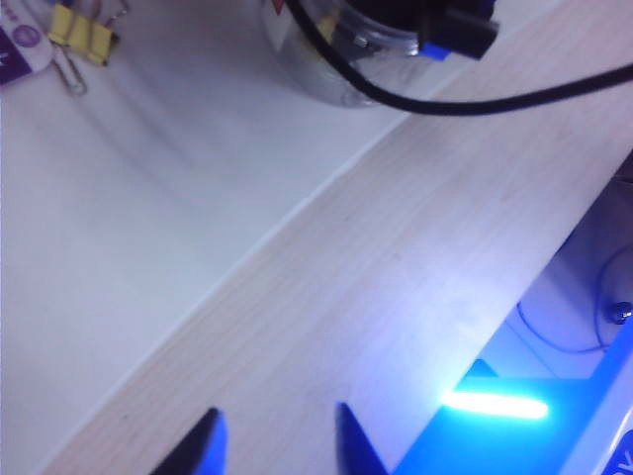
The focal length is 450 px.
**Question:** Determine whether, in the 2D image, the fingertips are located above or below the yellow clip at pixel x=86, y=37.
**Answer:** Below

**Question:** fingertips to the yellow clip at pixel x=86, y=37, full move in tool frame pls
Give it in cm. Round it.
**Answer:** Left by 10 cm / up by 6 cm / forward by 15 cm

